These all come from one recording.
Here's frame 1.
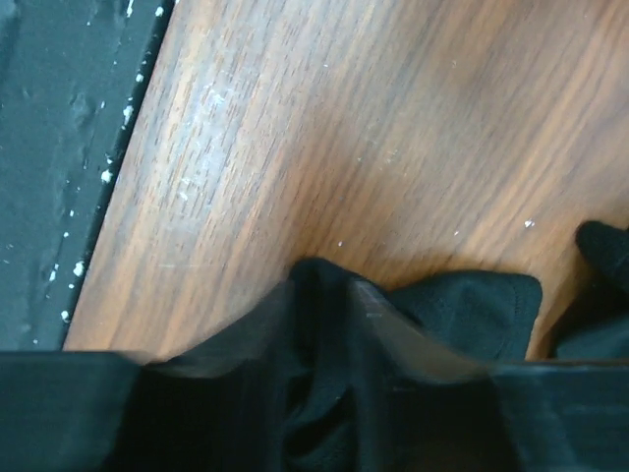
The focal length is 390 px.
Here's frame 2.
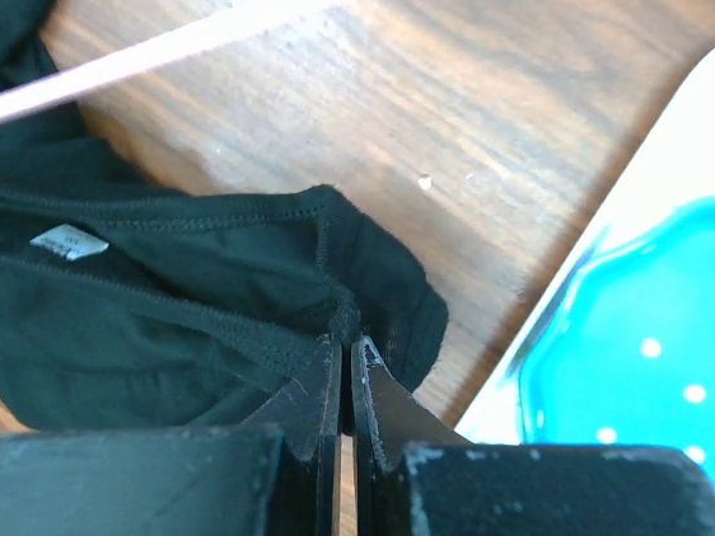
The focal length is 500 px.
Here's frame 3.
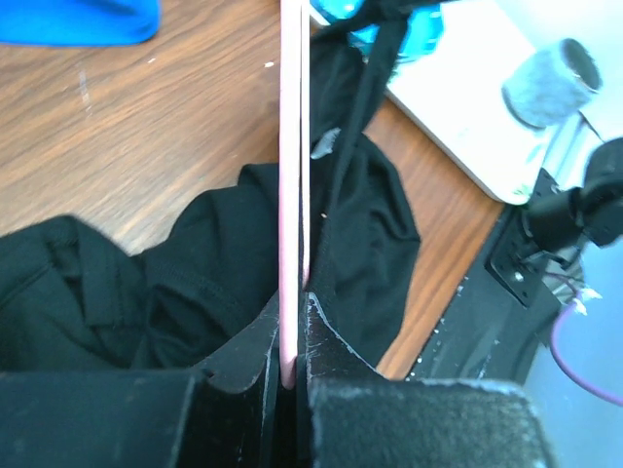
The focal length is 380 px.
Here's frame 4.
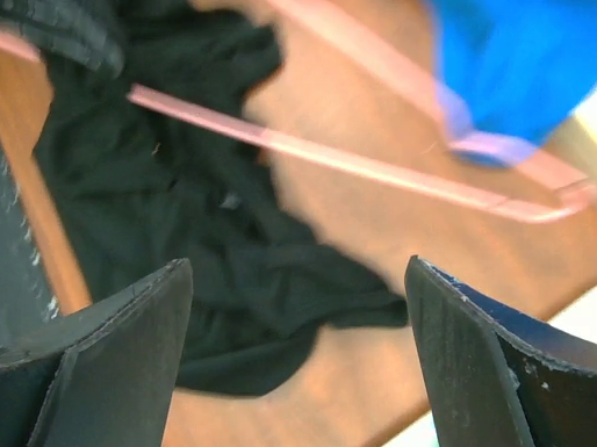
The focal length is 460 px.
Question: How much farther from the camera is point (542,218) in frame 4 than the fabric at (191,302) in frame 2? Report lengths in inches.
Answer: 5.4 inches

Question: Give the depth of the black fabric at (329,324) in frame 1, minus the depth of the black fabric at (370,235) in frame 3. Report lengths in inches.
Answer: -5.9 inches

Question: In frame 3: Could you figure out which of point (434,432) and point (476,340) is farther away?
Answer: Point (476,340)

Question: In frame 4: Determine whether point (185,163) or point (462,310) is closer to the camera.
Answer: Point (462,310)

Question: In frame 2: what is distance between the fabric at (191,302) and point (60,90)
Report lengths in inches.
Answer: Approx. 6.0 inches

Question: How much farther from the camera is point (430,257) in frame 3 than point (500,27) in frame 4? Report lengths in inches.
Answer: 2.2 inches

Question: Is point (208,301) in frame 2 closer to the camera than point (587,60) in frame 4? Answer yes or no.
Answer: Yes

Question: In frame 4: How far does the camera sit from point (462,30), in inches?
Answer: Approx. 14.0 inches

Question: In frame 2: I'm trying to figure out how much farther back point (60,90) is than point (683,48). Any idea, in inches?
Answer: Approx. 1.9 inches

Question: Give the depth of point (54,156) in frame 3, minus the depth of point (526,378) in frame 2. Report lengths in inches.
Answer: 1.3 inches

